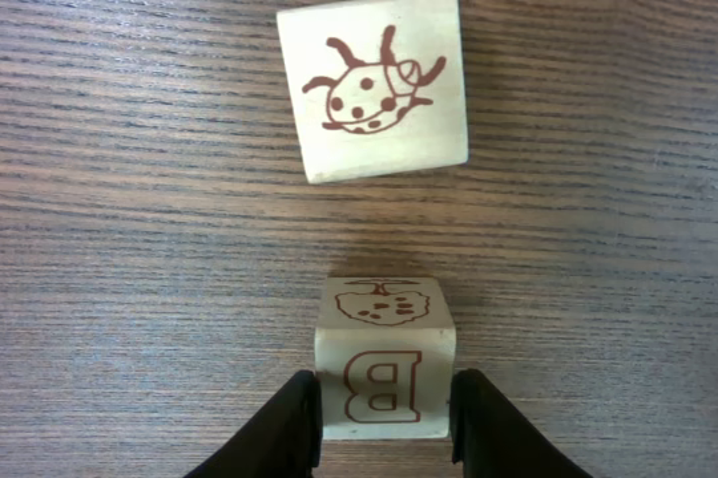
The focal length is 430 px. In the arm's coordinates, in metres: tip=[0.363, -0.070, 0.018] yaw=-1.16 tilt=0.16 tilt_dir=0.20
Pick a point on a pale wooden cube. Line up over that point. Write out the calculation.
Pale wooden cube: pixel (386, 329)
Spot straight below the gripper: (387, 389)
Gap right in the picture ≈ 0.000 m
Gap up in the picture ≈ 0.014 m
Picture right, in the arm's axes = (cos(yaw), sin(yaw)) = (cos(-1.16), sin(-1.16)) = (0.399, -0.917)
Picture up, in the arm's axes = (-sin(yaw), cos(yaw)) = (0.917, 0.399)
Move = gap right × picture right + gap up × picture up = 0.000 × (0.399, -0.917) + 0.014 × (0.917, 0.399) = (0.013, 0.006) m
New position = tip + move = (0.363, -0.070) + (0.013, 0.006) = (0.376, -0.064) m
Distance to move = √(0.013² + 0.006²) = 0.014 m
Lined up before moving (within 0.02 m)? 0.014 < 0.02, so yes
